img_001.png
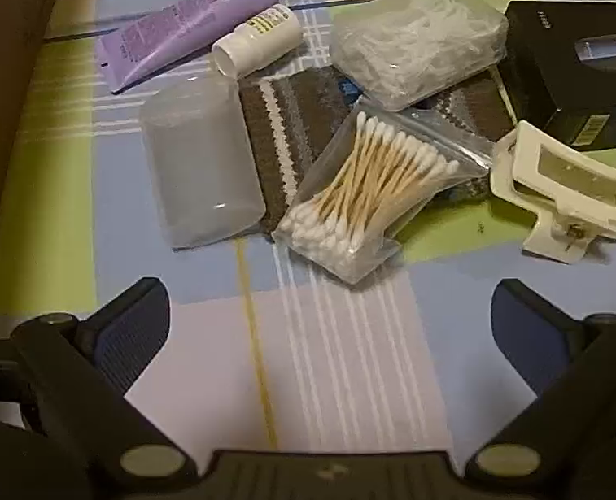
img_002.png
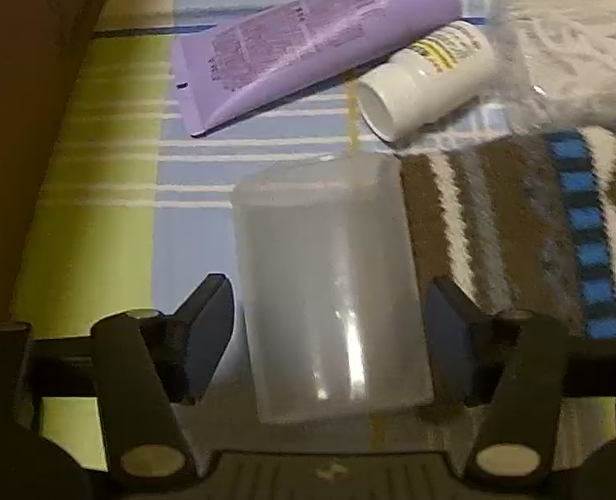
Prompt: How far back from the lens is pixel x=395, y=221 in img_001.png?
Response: 26.8 cm

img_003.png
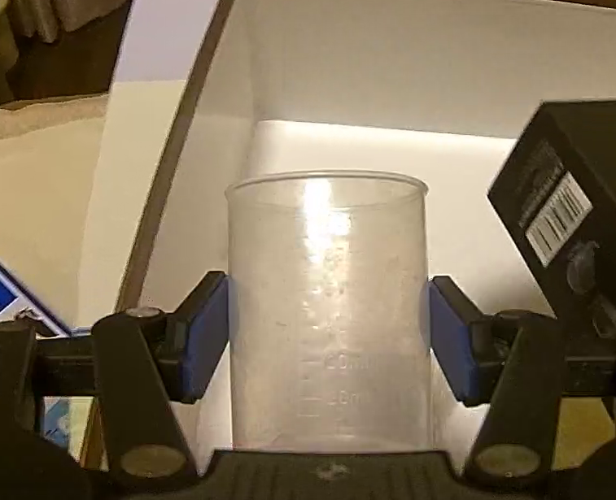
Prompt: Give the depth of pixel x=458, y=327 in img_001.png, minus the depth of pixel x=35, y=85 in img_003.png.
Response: -114.1 cm

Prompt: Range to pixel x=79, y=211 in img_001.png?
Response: 29.0 cm

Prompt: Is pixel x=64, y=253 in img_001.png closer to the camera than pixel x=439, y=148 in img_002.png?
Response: No

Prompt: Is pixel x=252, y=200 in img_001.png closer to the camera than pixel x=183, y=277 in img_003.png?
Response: No

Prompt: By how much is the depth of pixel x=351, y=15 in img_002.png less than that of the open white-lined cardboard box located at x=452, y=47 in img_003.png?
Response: 9.0 cm

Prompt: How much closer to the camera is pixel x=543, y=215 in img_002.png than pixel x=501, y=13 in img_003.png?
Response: 9.1 cm

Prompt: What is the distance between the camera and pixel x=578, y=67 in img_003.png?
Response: 29.3 cm

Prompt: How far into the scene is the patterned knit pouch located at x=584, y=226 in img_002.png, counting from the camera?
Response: 17.9 cm

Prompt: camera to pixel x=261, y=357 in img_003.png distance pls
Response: 13.6 cm

